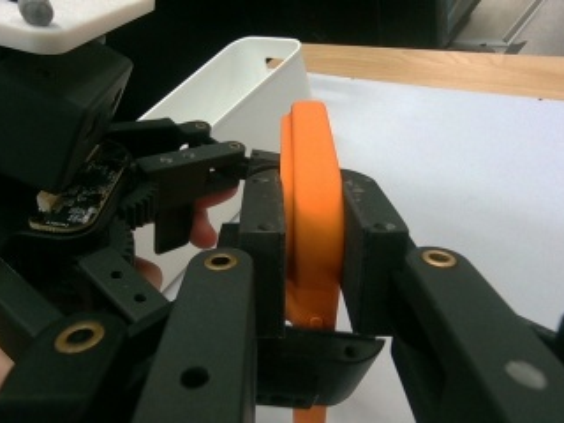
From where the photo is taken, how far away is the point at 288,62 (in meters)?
0.345

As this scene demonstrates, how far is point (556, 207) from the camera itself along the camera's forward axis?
27.0 cm

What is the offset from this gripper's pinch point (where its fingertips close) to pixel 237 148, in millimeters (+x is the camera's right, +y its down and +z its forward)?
(-29, -35, 63)

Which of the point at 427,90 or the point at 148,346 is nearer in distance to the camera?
the point at 148,346

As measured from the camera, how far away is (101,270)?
10.7cm

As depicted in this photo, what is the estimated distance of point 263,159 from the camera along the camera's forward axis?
17.0cm

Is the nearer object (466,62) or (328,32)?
(466,62)

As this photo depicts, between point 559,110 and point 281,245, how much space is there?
360 millimetres

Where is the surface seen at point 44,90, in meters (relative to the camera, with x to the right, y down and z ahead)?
(-0.063, -0.032, 0.101)

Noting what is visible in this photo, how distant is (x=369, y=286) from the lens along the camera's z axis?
2.97 inches

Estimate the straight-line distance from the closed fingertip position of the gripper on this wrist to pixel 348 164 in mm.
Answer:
270

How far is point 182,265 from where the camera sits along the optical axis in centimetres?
34.0

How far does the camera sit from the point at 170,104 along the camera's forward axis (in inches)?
15.02

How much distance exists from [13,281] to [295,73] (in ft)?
1.014

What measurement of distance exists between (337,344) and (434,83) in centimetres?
43.2

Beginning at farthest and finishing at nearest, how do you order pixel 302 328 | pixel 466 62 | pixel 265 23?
1. pixel 265 23
2. pixel 466 62
3. pixel 302 328

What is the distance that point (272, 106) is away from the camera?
1.153ft

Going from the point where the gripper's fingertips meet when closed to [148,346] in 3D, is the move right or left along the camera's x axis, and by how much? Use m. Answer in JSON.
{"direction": "left", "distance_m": 0.031}

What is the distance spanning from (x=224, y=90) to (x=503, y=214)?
0.298 m

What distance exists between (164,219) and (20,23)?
9.4cm

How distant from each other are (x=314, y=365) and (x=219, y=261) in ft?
0.119

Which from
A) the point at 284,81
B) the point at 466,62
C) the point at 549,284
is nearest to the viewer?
the point at 549,284

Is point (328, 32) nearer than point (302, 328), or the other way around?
point (302, 328)

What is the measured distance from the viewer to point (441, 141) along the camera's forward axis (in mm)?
348

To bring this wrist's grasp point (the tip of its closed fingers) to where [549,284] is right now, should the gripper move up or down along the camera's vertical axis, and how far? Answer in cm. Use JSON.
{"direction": "down", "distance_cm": 3.9}

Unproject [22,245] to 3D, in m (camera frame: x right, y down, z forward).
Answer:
(-0.074, 0.010, 0.109)

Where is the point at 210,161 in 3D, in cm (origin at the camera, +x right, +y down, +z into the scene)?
(-3.1, -2.2, 16.5)
